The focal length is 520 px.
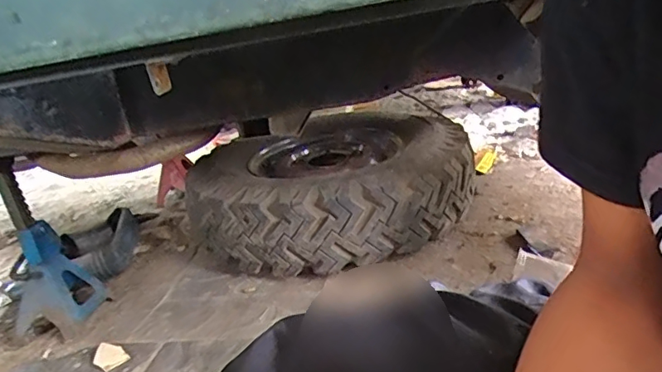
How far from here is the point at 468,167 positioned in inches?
46.61

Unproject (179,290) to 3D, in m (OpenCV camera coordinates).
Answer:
(-0.353, 0.243, 1.224)

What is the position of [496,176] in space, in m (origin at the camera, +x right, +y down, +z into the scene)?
(0.459, -0.026, 1.454)

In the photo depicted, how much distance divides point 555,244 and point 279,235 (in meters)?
0.581

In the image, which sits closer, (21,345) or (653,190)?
(653,190)

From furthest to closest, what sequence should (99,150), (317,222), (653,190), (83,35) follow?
(317,222)
(99,150)
(83,35)
(653,190)

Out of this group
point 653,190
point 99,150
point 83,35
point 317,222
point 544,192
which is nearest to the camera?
point 653,190

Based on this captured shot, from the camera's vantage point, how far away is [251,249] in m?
1.128

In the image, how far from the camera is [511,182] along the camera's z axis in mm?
1398

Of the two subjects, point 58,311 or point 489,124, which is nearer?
point 58,311

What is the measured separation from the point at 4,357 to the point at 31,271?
0.583 ft

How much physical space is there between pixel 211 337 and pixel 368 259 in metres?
0.353

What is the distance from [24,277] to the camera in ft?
3.527

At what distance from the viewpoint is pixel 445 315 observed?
1.498 feet

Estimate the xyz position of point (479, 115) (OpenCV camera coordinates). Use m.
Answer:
(0.548, -0.258, 1.931)

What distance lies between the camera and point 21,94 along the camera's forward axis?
0.561 metres

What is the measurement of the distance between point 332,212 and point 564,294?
718 mm

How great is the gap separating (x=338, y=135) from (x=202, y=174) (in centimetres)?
39.6

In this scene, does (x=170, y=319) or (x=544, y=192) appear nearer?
(x=170, y=319)

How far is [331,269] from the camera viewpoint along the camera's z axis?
111.3 centimetres

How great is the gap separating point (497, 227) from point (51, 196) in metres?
1.558

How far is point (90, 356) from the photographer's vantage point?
1006 mm

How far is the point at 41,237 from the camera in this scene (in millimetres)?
1061
